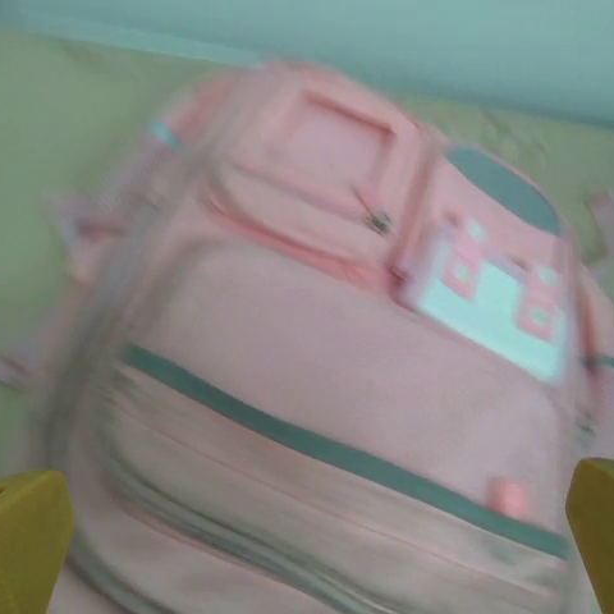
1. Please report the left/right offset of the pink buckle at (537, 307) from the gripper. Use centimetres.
13.6 cm right.
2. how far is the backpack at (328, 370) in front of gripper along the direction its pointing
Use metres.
0.138 m.
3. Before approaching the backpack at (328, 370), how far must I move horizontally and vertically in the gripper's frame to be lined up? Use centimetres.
0.4 cm right, 6.3 cm down.
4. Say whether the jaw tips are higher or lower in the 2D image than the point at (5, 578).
Higher.
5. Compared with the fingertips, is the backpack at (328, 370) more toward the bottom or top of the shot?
Top.
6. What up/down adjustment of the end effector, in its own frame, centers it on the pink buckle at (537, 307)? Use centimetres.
6.5 cm down.
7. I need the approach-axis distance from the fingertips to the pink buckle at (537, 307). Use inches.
8.3 in.
